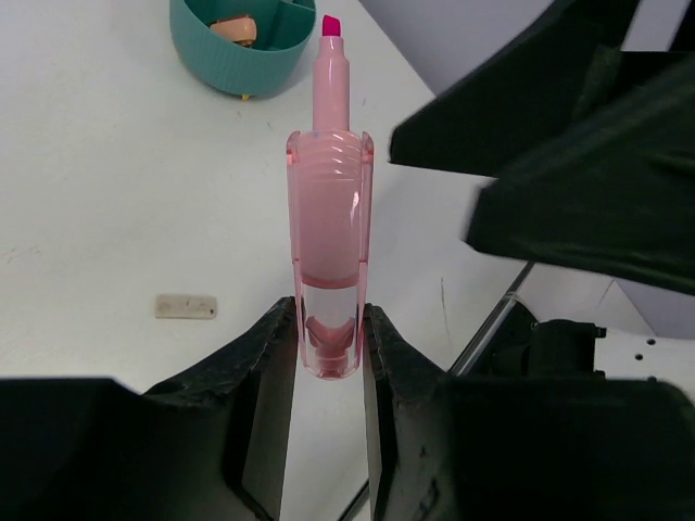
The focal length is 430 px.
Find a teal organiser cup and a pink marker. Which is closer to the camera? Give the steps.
Teal organiser cup: at (256, 70), depth ≈ 44.8 cm
Pink marker: at (329, 157), depth ≈ 12.8 cm
Compare the depths: 12.8 < 44.8
Answer: pink marker
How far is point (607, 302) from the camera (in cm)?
68.7
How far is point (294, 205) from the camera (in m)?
0.137
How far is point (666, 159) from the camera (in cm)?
7.8
